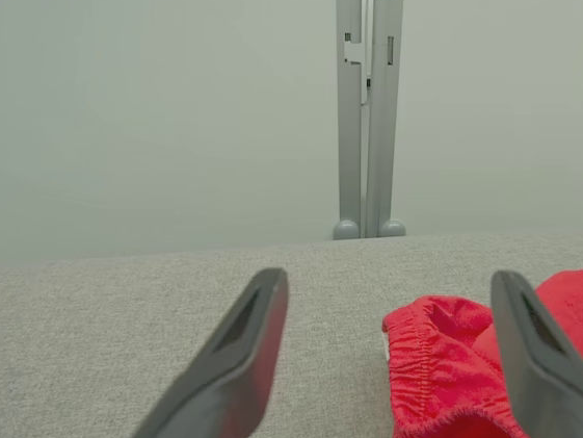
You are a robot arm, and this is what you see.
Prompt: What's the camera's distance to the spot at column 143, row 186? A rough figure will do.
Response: 0.74 meters

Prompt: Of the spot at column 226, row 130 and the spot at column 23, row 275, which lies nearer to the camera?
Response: the spot at column 23, row 275

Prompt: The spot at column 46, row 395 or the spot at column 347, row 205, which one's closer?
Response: the spot at column 46, row 395

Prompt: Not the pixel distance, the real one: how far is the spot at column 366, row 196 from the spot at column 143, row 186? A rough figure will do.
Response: 0.31 meters

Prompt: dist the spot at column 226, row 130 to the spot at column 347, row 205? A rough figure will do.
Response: 0.20 meters

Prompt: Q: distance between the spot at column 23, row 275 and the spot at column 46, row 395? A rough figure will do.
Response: 0.17 meters

